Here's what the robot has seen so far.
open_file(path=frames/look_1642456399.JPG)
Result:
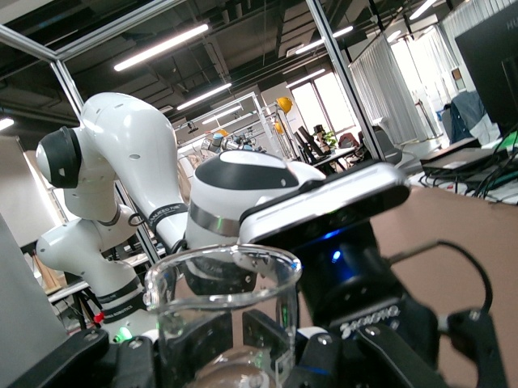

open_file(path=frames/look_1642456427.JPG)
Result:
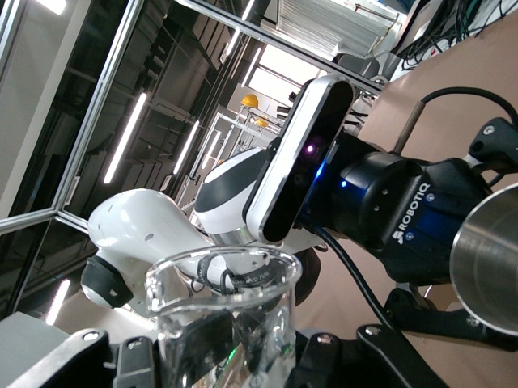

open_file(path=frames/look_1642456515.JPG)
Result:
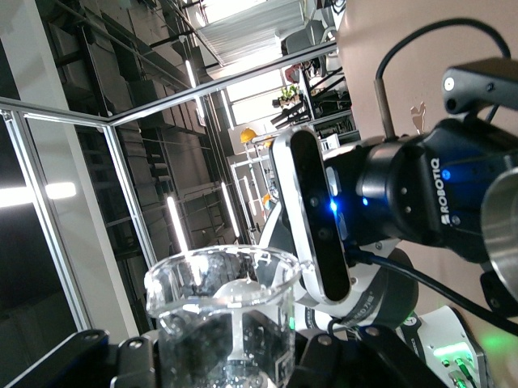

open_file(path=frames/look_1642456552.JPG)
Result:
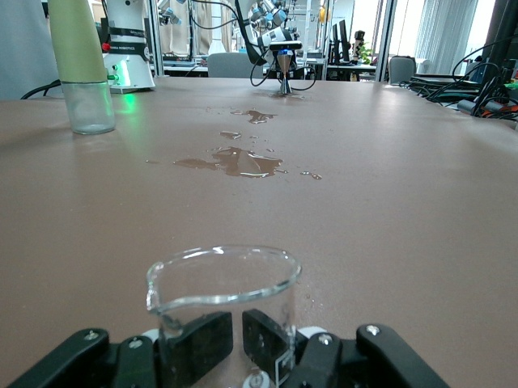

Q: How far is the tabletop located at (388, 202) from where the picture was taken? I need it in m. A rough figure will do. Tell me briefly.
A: Around 0.32 metres.
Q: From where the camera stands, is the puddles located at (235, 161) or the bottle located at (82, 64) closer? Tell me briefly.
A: Looks like the puddles.
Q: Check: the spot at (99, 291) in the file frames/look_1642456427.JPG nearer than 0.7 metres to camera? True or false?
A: True
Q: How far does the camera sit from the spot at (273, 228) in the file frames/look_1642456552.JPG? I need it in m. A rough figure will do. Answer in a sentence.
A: The camera is 0.27 metres from the spot at (273, 228) in the file frames/look_1642456552.JPG.
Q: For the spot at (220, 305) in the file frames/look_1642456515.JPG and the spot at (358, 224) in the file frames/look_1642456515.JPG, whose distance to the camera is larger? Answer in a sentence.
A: The spot at (358, 224) in the file frames/look_1642456515.JPG is further.
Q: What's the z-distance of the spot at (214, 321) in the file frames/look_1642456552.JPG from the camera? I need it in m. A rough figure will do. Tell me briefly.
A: Somewhere near 0.10 metres.
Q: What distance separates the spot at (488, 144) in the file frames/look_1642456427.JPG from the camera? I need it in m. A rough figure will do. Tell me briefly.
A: Somewhere near 0.16 metres.
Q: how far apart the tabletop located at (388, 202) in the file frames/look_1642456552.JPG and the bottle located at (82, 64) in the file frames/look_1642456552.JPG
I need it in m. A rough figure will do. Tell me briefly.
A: Roughly 0.50 metres.
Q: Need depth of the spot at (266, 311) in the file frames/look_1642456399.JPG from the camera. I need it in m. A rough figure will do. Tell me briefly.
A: Depth: 0.10 metres.
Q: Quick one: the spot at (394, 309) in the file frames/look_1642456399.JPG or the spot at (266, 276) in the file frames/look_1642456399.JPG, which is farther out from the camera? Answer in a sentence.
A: The more distant is the spot at (394, 309) in the file frames/look_1642456399.JPG.
